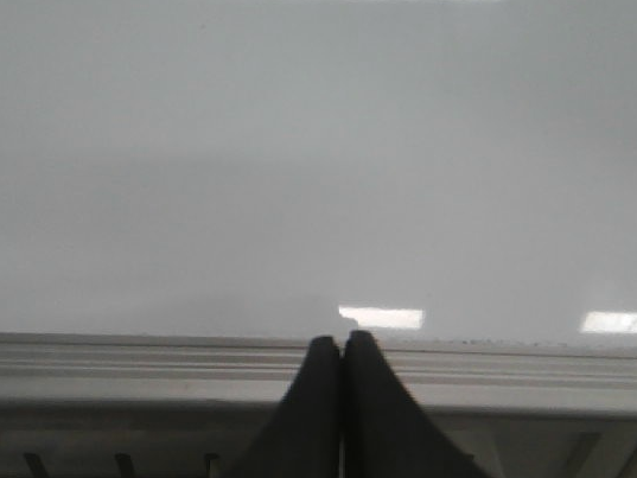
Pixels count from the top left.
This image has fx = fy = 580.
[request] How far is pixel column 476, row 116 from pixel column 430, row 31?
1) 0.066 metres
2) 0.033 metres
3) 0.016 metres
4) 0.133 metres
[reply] 2)
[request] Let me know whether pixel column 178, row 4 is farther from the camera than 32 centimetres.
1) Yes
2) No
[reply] 2)
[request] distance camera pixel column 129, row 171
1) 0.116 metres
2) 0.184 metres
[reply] 2)
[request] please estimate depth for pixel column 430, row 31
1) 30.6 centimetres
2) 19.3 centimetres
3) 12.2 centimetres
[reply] 2)
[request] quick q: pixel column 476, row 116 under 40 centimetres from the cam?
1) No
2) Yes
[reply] 2)
